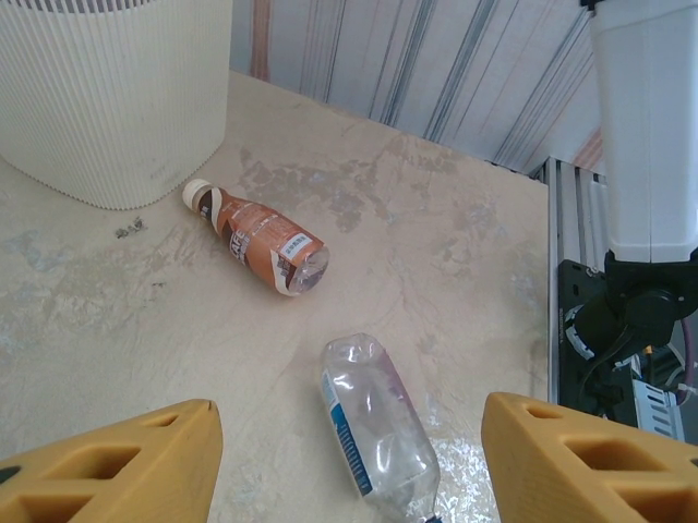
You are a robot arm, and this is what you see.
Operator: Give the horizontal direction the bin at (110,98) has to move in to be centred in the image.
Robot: right
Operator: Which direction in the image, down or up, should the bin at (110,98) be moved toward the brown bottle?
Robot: down
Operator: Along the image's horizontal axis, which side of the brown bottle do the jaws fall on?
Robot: right
